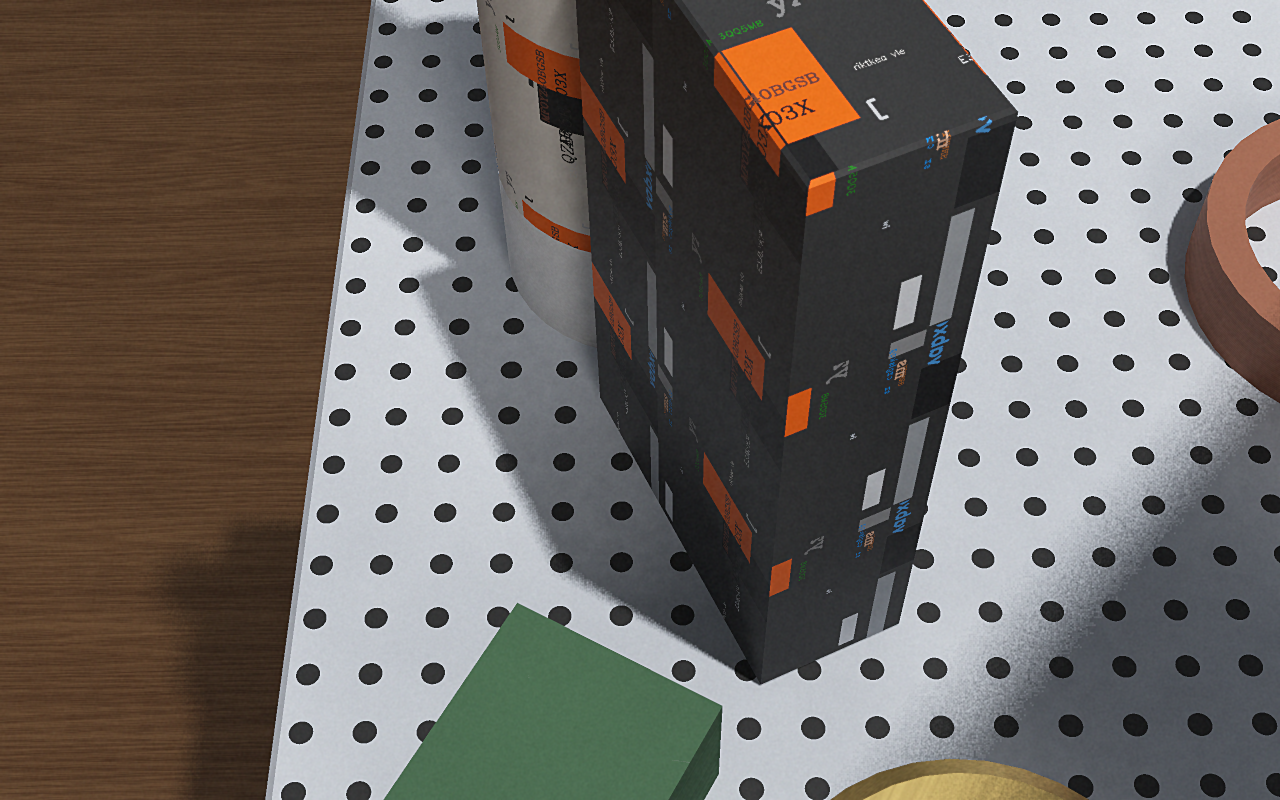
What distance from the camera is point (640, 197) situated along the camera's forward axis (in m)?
0.34

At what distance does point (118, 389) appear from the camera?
1489 millimetres

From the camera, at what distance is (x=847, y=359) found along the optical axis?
301 mm

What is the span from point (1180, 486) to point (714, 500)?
13.2 cm

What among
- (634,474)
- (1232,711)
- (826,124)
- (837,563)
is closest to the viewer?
(826,124)

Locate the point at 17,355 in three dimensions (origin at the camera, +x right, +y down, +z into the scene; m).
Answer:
(-0.561, -0.040, 1.513)

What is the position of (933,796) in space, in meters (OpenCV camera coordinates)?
(0.044, 0.060, 0.254)

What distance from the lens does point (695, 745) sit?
0.35 m

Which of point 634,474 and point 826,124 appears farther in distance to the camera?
point 634,474

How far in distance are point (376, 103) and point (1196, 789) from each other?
0.30 m

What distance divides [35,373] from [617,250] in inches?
49.09

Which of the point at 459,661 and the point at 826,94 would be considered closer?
the point at 826,94

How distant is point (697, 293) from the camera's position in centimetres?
33.0

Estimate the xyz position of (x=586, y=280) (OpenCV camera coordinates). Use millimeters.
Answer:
(-14, -31, 434)

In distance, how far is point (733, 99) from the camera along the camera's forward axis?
0.895 feet

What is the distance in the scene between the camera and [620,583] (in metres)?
0.41

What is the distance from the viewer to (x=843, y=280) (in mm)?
280

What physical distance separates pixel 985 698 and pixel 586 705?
101mm

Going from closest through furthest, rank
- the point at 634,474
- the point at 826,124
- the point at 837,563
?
the point at 826,124 < the point at 837,563 < the point at 634,474

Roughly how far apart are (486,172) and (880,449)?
0.20m

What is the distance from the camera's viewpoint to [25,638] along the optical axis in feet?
4.42

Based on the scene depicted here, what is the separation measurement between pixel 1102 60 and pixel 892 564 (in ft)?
0.71
